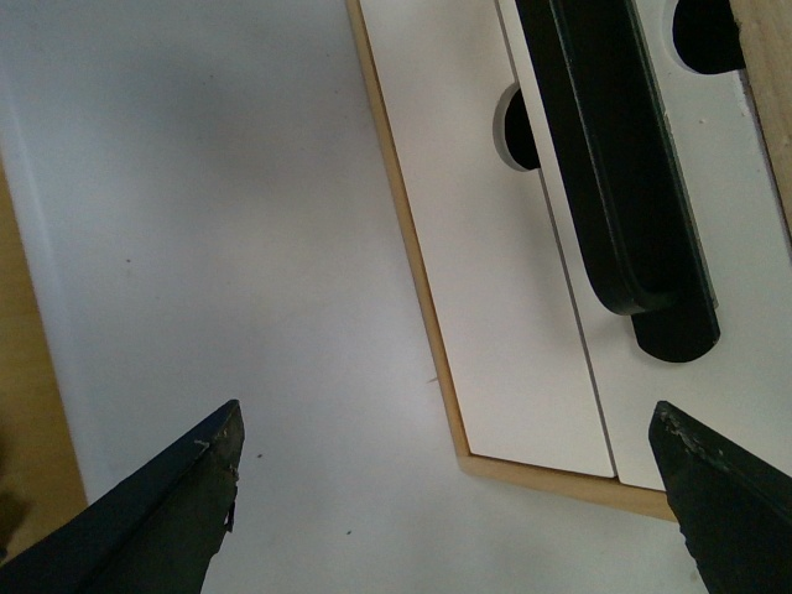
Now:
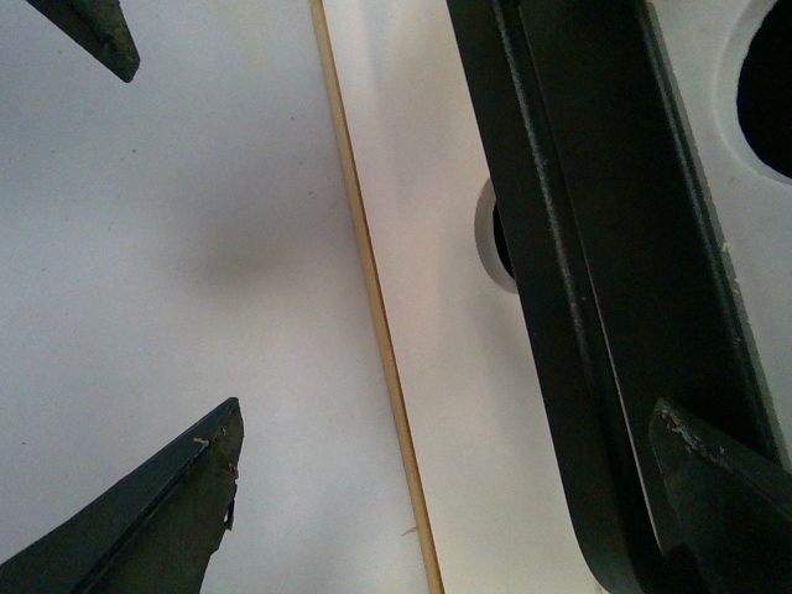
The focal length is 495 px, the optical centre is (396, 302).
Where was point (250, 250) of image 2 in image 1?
[303, 162]
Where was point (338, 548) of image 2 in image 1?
[383, 389]
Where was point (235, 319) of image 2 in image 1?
[297, 215]
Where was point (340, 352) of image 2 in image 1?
[375, 244]
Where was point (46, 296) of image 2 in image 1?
[159, 191]
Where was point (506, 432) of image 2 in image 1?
[517, 272]
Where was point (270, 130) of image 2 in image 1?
[310, 66]
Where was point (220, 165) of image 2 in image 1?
[276, 93]
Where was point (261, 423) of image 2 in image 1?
[322, 295]
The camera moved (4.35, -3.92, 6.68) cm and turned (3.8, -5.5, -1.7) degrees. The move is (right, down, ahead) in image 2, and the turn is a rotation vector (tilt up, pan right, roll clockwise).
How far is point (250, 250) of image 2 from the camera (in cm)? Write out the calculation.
Match in image 1: (303, 162)
Lens distortion: small
Without the rotation = (303, 162) rotated by (-3.8, 5.5, 1.7) degrees = (356, 196)
Parallax in x = 356 - 250 = 106 px
Pixels from centre = 356 - 396 = -40 px
Depth = (focal length · move right - pixels from centre · move ahead) / parallax = (495 · 4.35 - (-40) · 6.68) / 106 = (2153.25 - (-267.2)) / 106 = 2420.45 / 106 = 22.8 cm
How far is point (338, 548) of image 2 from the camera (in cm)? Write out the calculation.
Match in image 1: (383, 389)
Lens distortion: small
Without the rotation = (383, 389) rotated by (-3.8, 5.5, 1.7) degrees = (428, 424)
Parallax in y = 424 - 548 = -124 px
Pixels from centre = 424 - 302 = 122 px
Depth = (focal length · move down - pixels from centre · move ahead) / parallax = (495 · (-3.92) - 122 · 6.68) / (-124) = (-1940.4 - 814.96) / (-124) = -2755.36 / (-124) = 22.2 cm
